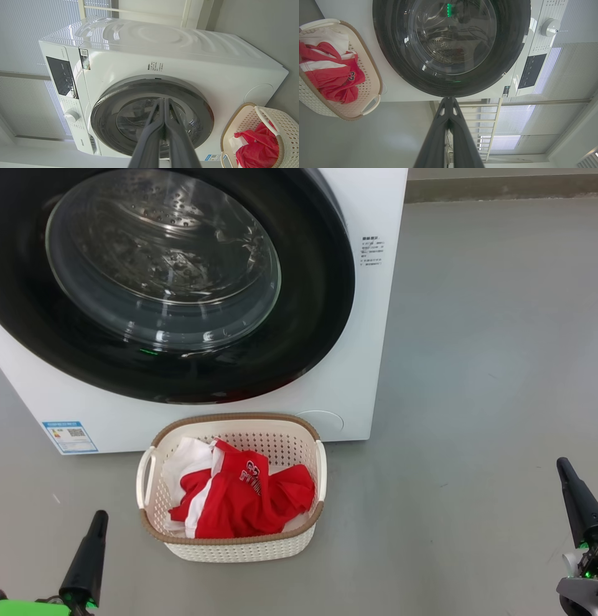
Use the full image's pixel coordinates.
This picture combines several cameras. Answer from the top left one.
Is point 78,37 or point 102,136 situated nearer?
point 78,37

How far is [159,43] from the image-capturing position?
481mm

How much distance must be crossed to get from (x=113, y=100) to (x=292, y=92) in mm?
572

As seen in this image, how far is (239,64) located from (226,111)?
0.20 meters

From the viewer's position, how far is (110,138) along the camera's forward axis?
58.7 centimetres

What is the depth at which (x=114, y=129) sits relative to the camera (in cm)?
57.7

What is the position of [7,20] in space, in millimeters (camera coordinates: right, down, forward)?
(-1260, -562, 1244)

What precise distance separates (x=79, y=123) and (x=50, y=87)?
1.29 m

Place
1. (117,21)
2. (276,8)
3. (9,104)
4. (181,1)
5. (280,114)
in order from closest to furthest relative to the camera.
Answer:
(280,114)
(276,8)
(117,21)
(181,1)
(9,104)

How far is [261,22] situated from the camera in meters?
0.56

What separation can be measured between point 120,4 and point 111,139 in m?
0.98

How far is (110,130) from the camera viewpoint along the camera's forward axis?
56.8 cm

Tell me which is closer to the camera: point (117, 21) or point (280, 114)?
point (280, 114)

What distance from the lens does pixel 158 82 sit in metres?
0.40

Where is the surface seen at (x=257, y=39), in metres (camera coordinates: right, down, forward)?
(0.473, -0.197, 0.579)

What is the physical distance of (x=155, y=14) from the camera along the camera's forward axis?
42.94 inches

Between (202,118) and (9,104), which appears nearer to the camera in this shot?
(202,118)

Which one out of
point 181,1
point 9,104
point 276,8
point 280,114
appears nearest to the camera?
point 280,114

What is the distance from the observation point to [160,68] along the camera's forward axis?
0.42 meters

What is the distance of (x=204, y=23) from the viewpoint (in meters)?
1.00

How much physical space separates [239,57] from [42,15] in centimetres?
151.6

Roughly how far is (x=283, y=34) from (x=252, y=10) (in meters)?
0.24

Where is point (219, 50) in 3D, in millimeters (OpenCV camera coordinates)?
(243, -116, 472)
